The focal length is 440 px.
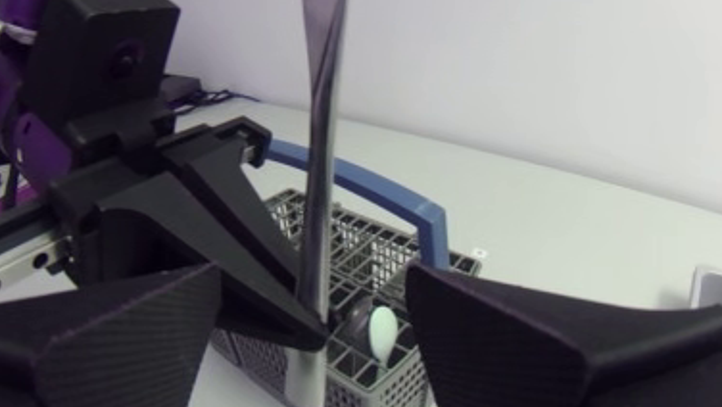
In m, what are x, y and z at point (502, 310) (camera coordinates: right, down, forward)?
(0.025, 0.019, 0.073)

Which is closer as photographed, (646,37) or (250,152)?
(250,152)

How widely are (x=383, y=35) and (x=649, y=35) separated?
0.478 metres

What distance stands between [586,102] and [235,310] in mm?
657

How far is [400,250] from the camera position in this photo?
35.0 centimetres

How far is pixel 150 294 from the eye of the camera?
0.071 metres

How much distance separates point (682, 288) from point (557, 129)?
344mm

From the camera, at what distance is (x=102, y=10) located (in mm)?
108

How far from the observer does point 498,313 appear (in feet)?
0.243

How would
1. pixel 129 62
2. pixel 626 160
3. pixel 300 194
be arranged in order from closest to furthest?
pixel 129 62 → pixel 300 194 → pixel 626 160

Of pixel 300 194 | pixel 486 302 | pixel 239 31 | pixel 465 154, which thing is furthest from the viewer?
pixel 239 31

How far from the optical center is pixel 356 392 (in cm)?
24.7

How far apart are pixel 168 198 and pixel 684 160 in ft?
2.369

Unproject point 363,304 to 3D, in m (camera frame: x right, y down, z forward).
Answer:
(0.003, 0.067, 0.285)

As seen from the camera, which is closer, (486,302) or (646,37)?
(486,302)

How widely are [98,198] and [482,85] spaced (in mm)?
692

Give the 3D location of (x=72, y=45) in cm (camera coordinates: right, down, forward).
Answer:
(-9.0, -4.8, 10.9)

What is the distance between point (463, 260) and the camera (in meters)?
0.339

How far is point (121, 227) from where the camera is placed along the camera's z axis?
120 millimetres

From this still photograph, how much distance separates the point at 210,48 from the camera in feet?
3.561

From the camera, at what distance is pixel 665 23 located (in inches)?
19.00

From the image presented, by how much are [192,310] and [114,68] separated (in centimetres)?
9.3

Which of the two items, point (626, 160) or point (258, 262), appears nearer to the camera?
point (258, 262)
